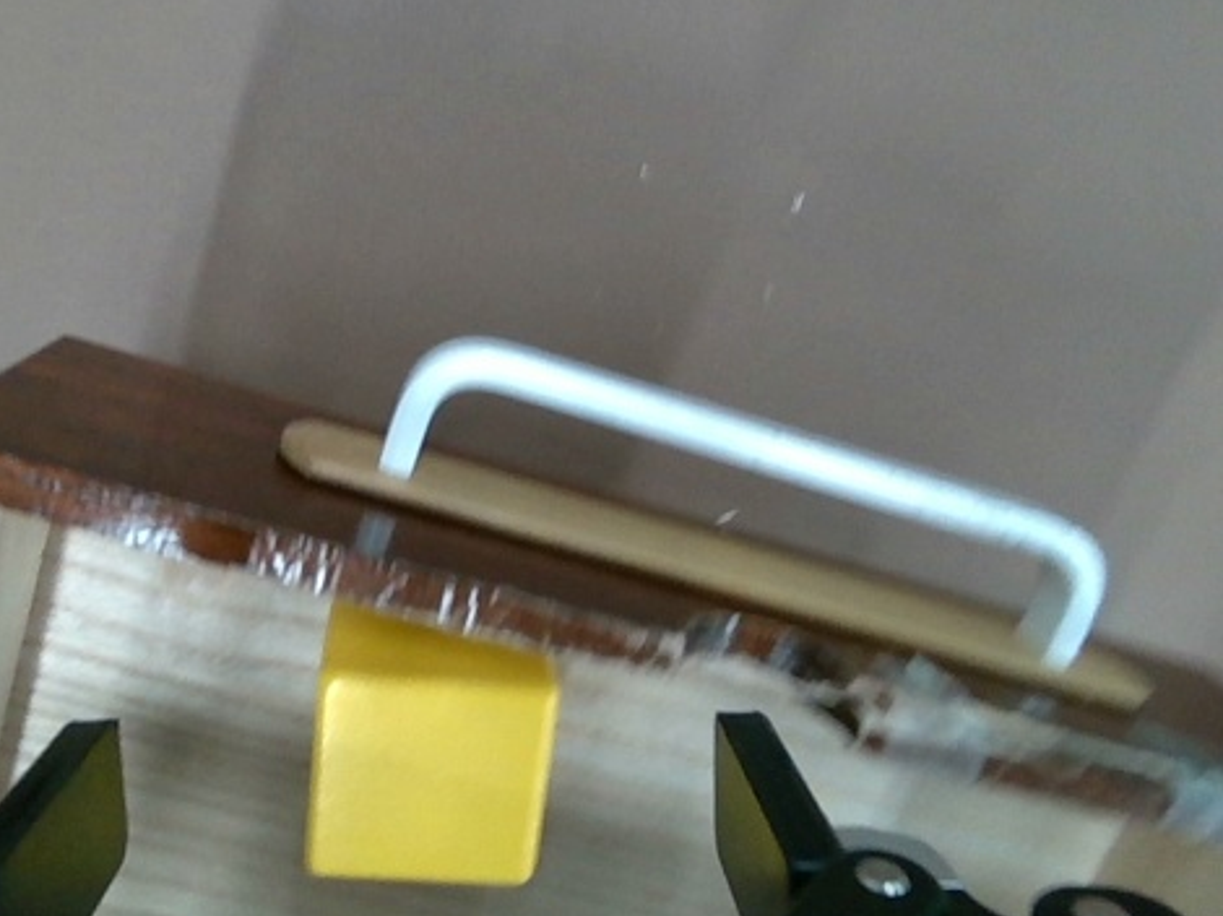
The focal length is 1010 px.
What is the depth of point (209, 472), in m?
0.19
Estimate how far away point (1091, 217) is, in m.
0.35
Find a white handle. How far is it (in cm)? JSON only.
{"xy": [526, 376], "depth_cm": 20.6}
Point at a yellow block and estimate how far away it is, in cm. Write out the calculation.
Location: (435, 722)
Edge pixels: (316, 737), (551, 765)
Apparent span = √((551 − 316)² + (765 − 737)²) = 237 px
Actual span ≈ 4.9 cm
Depth = focal length × actual span ÷ apparent span = 1010 × 4.9 ÷ 237 = 20.9 cm
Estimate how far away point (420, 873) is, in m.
0.21
